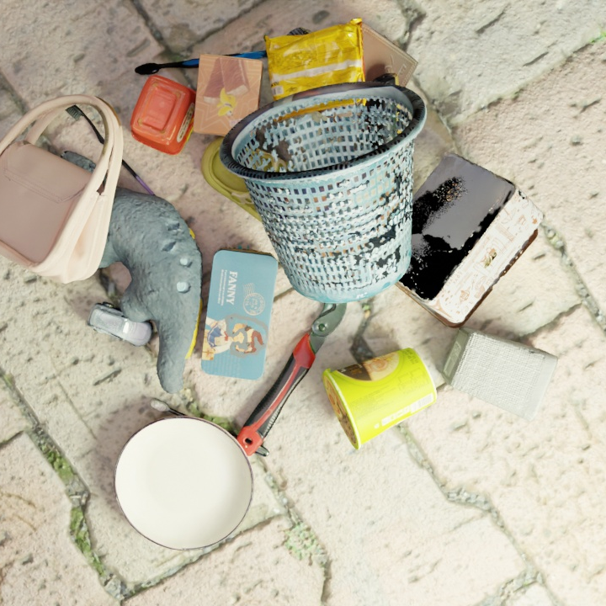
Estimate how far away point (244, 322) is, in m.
0.988
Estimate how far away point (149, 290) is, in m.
0.969
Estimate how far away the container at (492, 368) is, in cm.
101.0
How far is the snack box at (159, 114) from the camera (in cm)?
99.9
